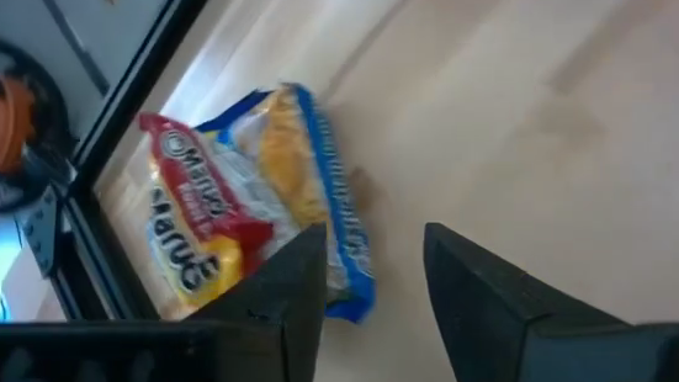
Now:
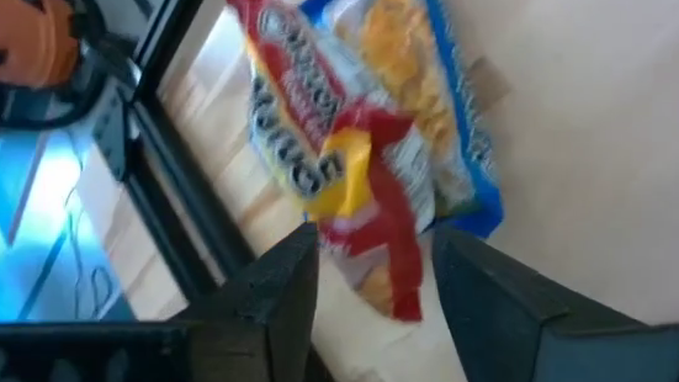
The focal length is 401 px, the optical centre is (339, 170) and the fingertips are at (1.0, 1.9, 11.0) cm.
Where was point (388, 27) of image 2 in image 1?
[278, 144]
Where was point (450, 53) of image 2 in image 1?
[325, 165]
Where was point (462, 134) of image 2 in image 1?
[337, 233]
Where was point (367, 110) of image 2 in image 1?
[236, 219]
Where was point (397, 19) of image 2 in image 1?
[284, 137]
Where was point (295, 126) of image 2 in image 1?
[188, 230]
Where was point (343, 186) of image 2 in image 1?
[217, 284]
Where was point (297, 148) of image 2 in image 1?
[186, 250]
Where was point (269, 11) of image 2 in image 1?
[171, 134]
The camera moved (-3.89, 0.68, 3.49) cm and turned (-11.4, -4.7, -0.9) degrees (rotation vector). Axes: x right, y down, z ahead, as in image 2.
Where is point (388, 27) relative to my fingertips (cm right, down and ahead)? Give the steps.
Match in image 1: (278, 144)
Lens distortion: small
Without the rotation = (278, 144) rotated by (11.4, 4.7, 0.9) degrees = (311, 62)
Shift in x = 311 − 388 = -77 px
Pixels from centre = 311 − 339 = -28 px
Depth = (focal length × move right − pixels from centre × move ahead) ÷ shift = (401 × (-3.89) − (-28) × 3.49) ÷ (-77) = (-1559.89 − (-97.72)) ÷ (-77) = -1462.17 ÷ (-77) = 19.0 cm
Right of the camera = (x − centre x) × depth ÷ focal length = (388 − 339) × 19.0 ÷ 401 = 2.3 cm
Down from the camera = (y − centre y) × depth ÷ focal length = (27 − 170) × 19.0 ÷ 401 = -6.8 cm
Offset = (right, down, depth) − fingertips = (2.3, -6.8, 19.0) − (1.0, 1.9, 11.0) = (1.3, -8.7, 8.0) cm
Is that point where the fingertips would close? no
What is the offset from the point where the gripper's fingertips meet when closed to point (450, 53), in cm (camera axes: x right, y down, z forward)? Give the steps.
Match in image 1: (325, 165)
Lens distortion: small
Without the rotation = (325, 165) rotated by (11.4, 4.7, 0.9) degrees = (359, 84)
Shift in x = 359 − 450 = -91 px
Pixels from centre = 359 − 339 = 20 px
Depth = (focal length × move right − pixels from centre × move ahead) ÷ shift = (401 × (-3.89) − 20 × 3.49) ÷ (-91) = (-1559.89 − 69.8) ÷ (-91) = -1629.69 ÷ (-91) = 17.9 cm
Right of the camera = (x − centre x) × depth ÷ focal length = (450 − 339) × 17.9 ÷ 401 = 5.0 cm
Down from the camera = (y − centre y) × depth ÷ focal length = (53 − 170) × 17.9 ÷ 401 = -5.2 cm
Offset = (right, down, depth) − fingertips = (5.0, -5.2, 17.9) − (1.0, 1.9, 11.0) = (4.0, -7.1, 6.9) cm
Is that point where the fingertips would close? no
